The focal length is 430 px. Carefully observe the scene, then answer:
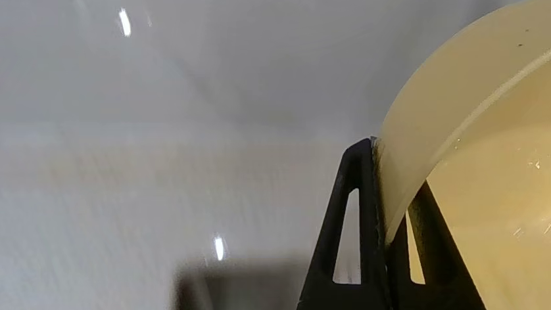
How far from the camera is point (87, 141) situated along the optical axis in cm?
45.4

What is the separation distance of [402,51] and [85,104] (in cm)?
30.2

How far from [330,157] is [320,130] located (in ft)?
0.112

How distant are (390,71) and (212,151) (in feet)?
0.650

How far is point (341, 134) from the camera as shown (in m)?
0.455

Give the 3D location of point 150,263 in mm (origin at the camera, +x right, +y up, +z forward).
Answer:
(-107, -96, 389)

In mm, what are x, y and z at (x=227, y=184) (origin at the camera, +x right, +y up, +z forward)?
(-49, -32, 460)

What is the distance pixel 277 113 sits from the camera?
439mm

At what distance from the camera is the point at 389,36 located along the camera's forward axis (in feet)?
1.260

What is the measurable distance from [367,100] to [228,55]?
0.464ft

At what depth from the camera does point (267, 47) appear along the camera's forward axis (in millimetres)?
394

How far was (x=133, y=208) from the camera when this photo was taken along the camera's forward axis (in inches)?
17.17

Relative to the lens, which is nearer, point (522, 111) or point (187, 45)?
point (522, 111)

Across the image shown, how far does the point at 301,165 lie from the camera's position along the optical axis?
1.524ft

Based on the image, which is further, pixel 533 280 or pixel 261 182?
pixel 261 182

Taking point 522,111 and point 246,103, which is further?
point 246,103

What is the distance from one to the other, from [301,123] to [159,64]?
14.4 centimetres

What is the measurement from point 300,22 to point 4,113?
292mm

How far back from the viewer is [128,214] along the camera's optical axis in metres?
0.431

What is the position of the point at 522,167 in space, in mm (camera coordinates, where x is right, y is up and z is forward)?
(96, -5, 156)

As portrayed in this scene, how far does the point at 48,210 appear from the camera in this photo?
432mm
